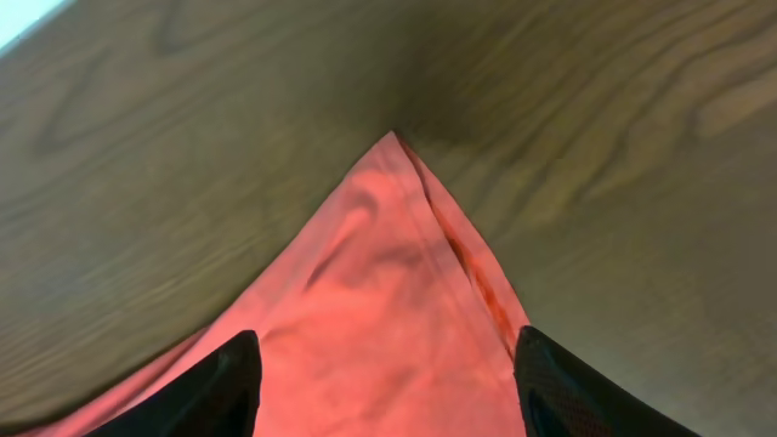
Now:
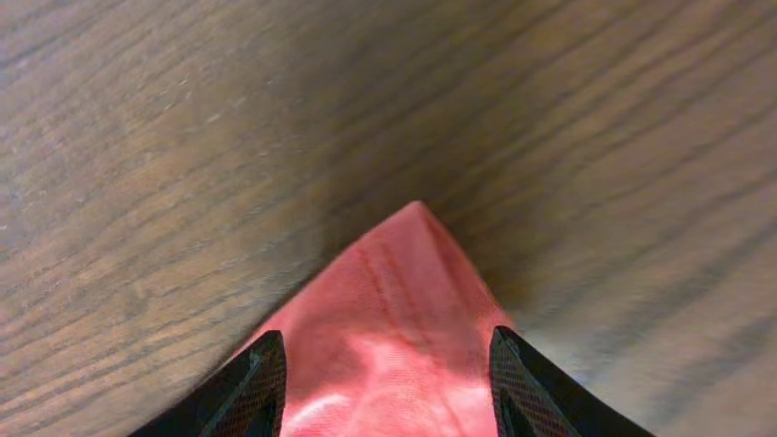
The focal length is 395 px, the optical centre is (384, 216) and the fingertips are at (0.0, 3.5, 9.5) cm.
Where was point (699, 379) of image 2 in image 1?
[525, 199]
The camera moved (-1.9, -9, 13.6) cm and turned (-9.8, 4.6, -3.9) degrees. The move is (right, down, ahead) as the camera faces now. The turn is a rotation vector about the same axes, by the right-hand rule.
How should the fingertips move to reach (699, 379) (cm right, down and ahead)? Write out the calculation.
In image 1: (525, 199)
Lens distortion: small
Without the rotation = (525, 199) rotated by (9.8, -4.6, 3.9) degrees = (496, 140)
Shift in y = 140 - 379 = -239 px
Pixels from centre = 140 - 216 = -76 px
Depth = (focal length · move down - pixels from centre · move ahead) / shift = (395 · (-9) - (-76) · 13.6) / (-239) = (-3555 - (-1033.6)) / (-239) = -2521.4 / (-239) = 10.5 cm
Right of the camera = (x - centre x) · depth / focal length = (699 - 384) · 10.5 / 395 = 8.4 cm
Down from the camera = (y - centre y) · depth / focal length = (379 - 216) · 10.5 / 395 = 4.3 cm
Offset = (right, down, depth) - fingertips = (8.4, 4.3, 10.5) - (0.0, 3.5, 9.5) = (8.4, 0.8, 1.0) cm
Between the fingers? no
